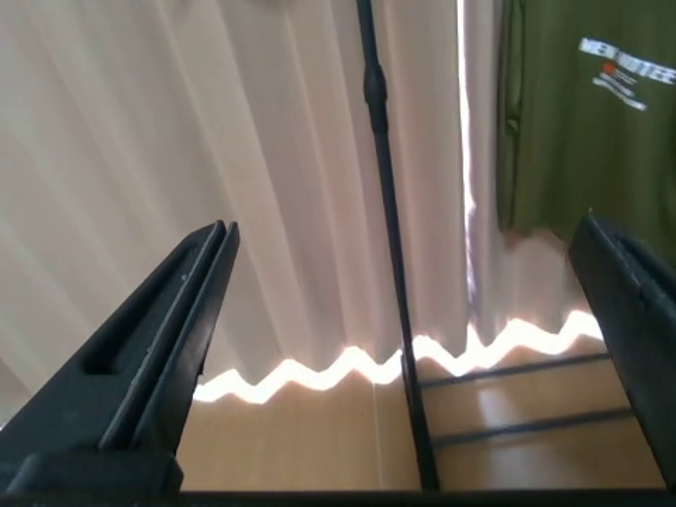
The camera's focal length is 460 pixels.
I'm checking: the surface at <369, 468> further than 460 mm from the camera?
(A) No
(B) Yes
B
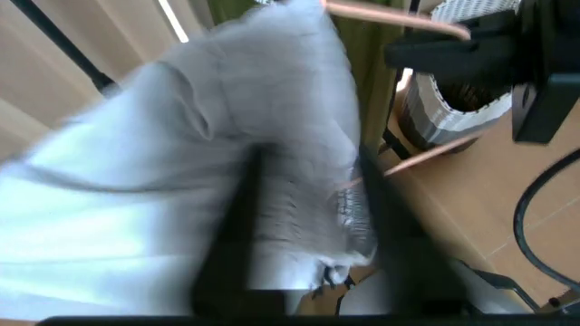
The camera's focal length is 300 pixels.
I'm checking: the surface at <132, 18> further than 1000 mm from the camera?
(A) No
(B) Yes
A
